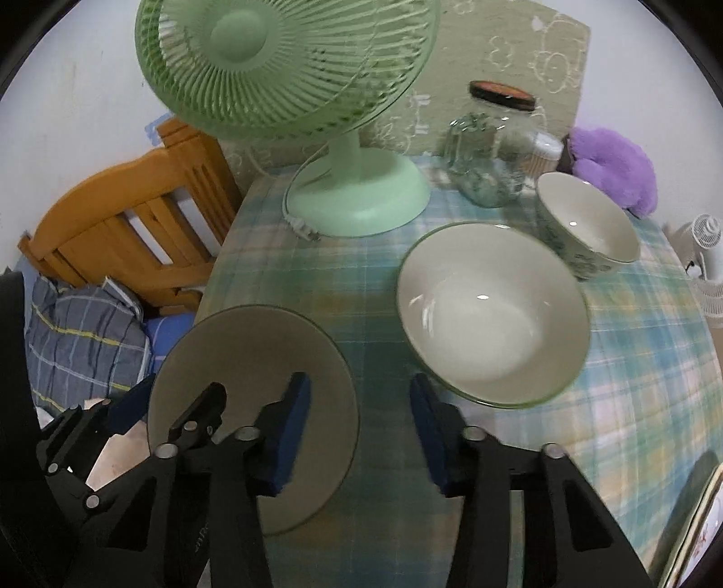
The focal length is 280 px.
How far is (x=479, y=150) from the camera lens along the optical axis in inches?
9.06

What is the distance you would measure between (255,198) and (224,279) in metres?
0.138

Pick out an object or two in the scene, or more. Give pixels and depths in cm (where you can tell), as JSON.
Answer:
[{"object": "green desk fan", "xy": [289, 64]}, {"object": "smaller patterned bowl", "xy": [588, 222], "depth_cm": 21.3}, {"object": "glass jar", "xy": [488, 149]}, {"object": "large grey bowl", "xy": [253, 362], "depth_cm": 15.4}, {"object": "small white fan", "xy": [705, 253]}, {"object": "flowered plate", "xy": [696, 534]}]

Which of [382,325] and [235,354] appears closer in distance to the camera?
[235,354]

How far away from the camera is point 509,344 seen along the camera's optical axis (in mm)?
180

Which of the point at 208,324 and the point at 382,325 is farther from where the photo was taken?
the point at 382,325

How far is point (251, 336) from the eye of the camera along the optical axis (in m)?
0.152

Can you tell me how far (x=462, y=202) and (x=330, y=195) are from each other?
0.150 metres

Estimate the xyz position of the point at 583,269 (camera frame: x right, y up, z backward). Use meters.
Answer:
(0.194, 0.035, -0.182)

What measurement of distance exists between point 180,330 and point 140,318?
0.169 m

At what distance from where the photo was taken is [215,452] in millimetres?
66

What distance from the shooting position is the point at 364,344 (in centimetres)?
20.9

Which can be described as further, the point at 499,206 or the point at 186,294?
the point at 186,294

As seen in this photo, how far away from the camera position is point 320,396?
0.130 metres

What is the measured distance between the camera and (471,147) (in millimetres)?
232

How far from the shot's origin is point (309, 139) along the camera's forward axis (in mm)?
180

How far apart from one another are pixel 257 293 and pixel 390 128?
0.288 meters

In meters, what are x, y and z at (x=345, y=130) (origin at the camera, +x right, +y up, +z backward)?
(-0.010, 0.132, -0.176)
